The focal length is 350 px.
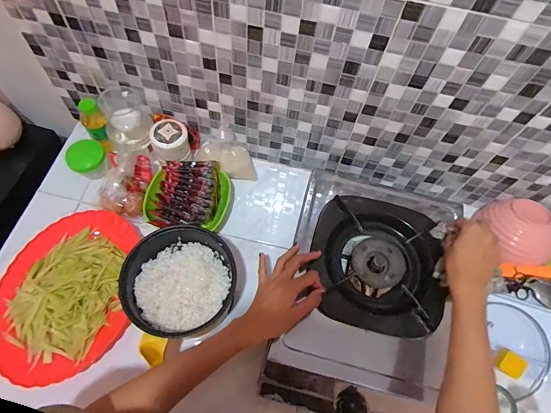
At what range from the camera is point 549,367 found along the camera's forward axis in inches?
23.53

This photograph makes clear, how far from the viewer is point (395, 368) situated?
57.7 cm

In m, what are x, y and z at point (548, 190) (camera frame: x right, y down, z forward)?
(0.512, -0.031, 0.667)

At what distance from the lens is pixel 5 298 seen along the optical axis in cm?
57.6

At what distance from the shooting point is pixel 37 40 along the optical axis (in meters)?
0.61

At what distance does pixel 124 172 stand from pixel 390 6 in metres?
0.51

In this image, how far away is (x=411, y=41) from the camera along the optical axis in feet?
1.55

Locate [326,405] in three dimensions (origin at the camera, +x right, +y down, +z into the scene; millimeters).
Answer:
(73, 286, 509)

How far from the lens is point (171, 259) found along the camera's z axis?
1.967 ft

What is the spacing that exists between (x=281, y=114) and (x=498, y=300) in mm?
507

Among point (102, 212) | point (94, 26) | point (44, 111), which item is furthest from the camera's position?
point (44, 111)

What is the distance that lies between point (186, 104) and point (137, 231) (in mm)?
261

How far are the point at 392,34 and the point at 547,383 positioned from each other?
2.025 feet

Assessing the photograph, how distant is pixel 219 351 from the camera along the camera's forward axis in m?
0.45

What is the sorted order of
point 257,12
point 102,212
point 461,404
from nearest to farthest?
point 461,404
point 257,12
point 102,212

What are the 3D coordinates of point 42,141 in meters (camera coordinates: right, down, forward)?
(-0.558, -0.157, 0.845)

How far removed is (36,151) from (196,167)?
1.529 ft

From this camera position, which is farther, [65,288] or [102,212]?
[102,212]

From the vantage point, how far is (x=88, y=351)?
0.56 meters

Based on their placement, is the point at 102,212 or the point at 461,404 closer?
the point at 461,404

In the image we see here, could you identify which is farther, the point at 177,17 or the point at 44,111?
the point at 44,111

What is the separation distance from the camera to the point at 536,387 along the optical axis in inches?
23.57

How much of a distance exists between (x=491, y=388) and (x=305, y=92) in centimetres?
47.7
